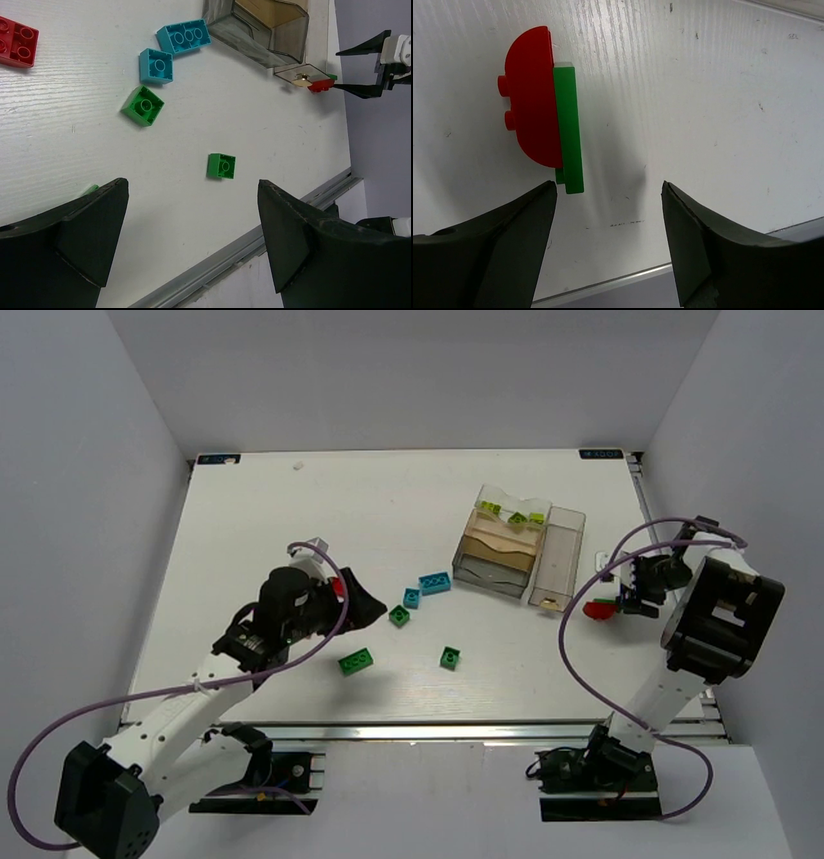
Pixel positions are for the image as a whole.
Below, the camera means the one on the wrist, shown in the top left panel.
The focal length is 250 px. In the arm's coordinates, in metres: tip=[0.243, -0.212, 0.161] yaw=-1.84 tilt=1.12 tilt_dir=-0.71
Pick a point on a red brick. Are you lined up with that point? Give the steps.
Red brick: at (17, 41)
Spot straight below the gripper: (102, 178)
Offset right in the image ≈ -0.079 m
Offset up in the image ≈ 0.113 m
Image right, in the arm's axes = (cos(yaw), sin(yaw)) = (cos(-1.84), sin(-1.84)) = (-0.266, -0.964)
Image up, in the arm's axes = (-sin(yaw), cos(yaw)) = (0.964, -0.266)
Move = offset right · image right + offset up · image up = -0.079 · (-0.266, -0.964) + 0.113 · (0.964, -0.266) = (0.130, 0.046) m
New position = tip + move = (0.243, -0.212) + (0.130, 0.046) = (0.373, -0.166) m
Length of the move = √(0.130² + 0.046²) = 0.138 m
Lined up (within 0.02 m)? 0.138 ≥ 0.02, so no
